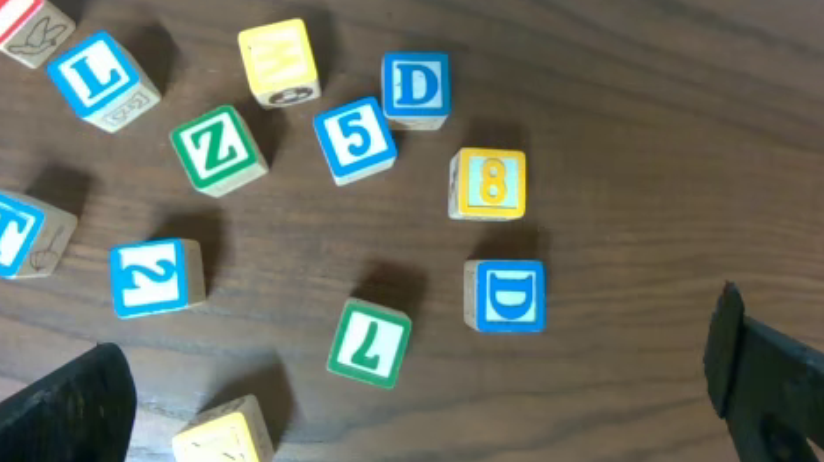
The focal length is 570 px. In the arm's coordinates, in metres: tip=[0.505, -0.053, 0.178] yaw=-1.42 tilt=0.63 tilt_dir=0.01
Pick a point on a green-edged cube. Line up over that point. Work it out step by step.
Green-edged cube: at (375, 329)
Where the gripper would land: (372, 322)
Error right in the image ≈ 0.001 m
Error up in the image ≈ -0.003 m
Image right, in the arm's axes = (cos(yaw), sin(yaw)) = (cos(-1.42), sin(-1.42)) = (0.150, -0.989)
Image up, in the arm's axes = (-sin(yaw), cos(yaw)) = (0.989, 0.150)
Move = error right × image right + error up × image up = 0.001 × (0.150, -0.989) + (-0.003) × (0.989, 0.150) = (-0.003, -0.001) m
Target = tip + move = (0.505, -0.053) + (-0.003, -0.001) = (0.502, -0.054) m
Length of the move = √((-0.003)² + (-0.001)²) = 0.003 m
Lined up before moving (within 0.02 m)? 0.003 < 0.02, so yes
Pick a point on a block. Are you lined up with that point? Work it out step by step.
Block: at (0, 7)
Where the gripper would land: (372, 322)
Error right in the image ≈ -0.168 m
Error up in the image ≈ 0.134 m
Image right, in the arm's axes = (cos(yaw), sin(yaw)) = (cos(-1.42), sin(-1.42)) = (0.150, -0.989)
Image up, in the arm's axes = (-sin(yaw), cos(yaw)) = (0.989, 0.150)
Move = error right × image right + error up × image up = -0.168 × (0.150, -0.989) + 0.134 × (0.989, 0.150) = (0.107, 0.186) m
Target = tip + move = (0.505, -0.053) + (0.107, 0.186) = (0.612, 0.133) m
Length of the move = √(0.107² + 0.186²) = 0.215 m
Lined up (within 0.02 m)? 0.215 ≥ 0.02, so no
